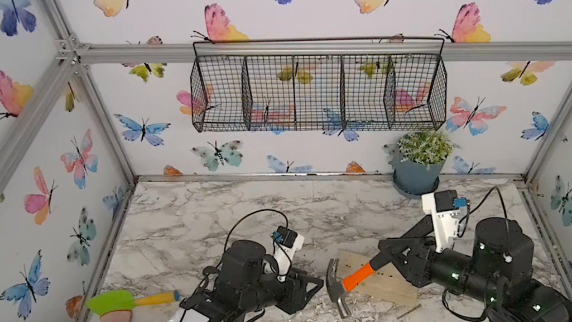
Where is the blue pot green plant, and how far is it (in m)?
(417, 157), 1.098 m
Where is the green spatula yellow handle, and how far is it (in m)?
(106, 302), 0.991 m
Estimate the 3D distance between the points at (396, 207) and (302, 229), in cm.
27.2
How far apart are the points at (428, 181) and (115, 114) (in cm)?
86.5
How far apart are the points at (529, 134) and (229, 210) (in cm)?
85.8
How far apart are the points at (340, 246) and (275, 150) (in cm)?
34.8
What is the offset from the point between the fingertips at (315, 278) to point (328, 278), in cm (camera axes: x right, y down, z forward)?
2.5, -0.8, -5.3
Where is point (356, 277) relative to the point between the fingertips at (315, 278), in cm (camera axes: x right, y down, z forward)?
7.2, -1.5, -9.4
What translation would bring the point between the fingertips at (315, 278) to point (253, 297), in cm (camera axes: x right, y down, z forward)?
-10.5, 1.2, -13.3
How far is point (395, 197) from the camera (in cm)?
118.8
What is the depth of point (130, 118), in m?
1.12
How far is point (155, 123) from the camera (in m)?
1.13
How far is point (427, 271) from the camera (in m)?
0.63
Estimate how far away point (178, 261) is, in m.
1.05
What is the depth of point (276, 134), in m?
1.18
